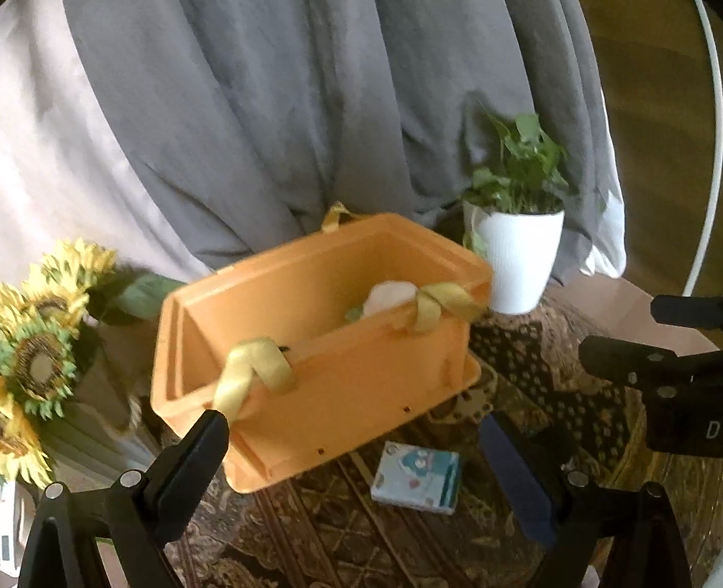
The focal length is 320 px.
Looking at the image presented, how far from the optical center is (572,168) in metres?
0.358

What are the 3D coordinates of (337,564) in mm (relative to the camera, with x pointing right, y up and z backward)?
(-19, -220, -190)

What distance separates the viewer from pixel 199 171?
0.963 ft

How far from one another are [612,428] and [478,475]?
0.167m

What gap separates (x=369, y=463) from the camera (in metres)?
0.270

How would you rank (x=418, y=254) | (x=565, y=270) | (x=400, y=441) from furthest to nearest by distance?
(x=565, y=270)
(x=418, y=254)
(x=400, y=441)

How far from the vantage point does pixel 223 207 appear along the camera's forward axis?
0.335 metres

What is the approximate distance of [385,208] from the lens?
40.3 centimetres

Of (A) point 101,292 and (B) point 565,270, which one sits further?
(B) point 565,270

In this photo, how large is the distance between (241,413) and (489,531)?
0.733 ft

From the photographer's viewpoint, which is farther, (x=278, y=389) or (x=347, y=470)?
(x=347, y=470)

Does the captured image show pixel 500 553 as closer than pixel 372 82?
Yes

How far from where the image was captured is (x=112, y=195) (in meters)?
0.270

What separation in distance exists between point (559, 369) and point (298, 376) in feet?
1.007

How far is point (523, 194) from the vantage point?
334mm

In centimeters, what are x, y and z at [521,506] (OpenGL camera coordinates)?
(4.7, -6.0, -6.8)

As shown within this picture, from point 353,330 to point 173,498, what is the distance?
16.7 centimetres

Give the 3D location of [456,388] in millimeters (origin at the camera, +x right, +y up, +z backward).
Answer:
(100, -97, -309)

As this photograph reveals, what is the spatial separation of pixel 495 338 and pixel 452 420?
139mm

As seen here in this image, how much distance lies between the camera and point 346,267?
0.392m

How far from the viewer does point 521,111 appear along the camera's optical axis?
346 mm

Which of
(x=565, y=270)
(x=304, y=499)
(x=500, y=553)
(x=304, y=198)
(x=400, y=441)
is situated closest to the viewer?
(x=500, y=553)

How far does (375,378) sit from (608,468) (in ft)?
0.846
